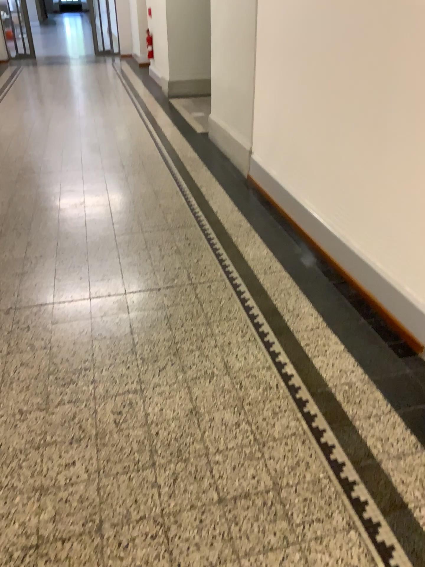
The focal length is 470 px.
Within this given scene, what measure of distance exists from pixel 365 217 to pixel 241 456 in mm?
1512

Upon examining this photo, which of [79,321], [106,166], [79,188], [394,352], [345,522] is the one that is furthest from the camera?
[106,166]

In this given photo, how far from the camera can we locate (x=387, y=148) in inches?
92.4

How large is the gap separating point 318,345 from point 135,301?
1053 millimetres

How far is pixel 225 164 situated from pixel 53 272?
2.46 m

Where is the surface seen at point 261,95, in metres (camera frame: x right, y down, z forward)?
(0.41, -1.52, 3.93)

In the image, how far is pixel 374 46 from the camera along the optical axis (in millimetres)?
2342

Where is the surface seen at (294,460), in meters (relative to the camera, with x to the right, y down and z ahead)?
(0.31, 0.69, 1.77)

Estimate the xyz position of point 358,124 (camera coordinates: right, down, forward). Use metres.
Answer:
(0.80, -0.83, 2.57)

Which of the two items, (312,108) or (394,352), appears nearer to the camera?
(394,352)

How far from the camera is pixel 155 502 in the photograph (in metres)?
1.62

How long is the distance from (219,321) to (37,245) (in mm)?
1560

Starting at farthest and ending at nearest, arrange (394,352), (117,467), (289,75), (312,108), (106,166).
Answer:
(106,166), (289,75), (312,108), (394,352), (117,467)

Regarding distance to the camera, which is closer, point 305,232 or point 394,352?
point 394,352

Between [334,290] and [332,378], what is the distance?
2.57 feet

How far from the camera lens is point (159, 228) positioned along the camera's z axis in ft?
11.6

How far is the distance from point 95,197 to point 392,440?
123 inches

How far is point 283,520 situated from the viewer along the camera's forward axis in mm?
1566

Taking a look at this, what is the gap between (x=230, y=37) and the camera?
4.28 metres

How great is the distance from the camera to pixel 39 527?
1551 millimetres

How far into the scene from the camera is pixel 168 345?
2.35 meters

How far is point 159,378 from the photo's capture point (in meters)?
2.15

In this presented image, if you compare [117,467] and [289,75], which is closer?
[117,467]
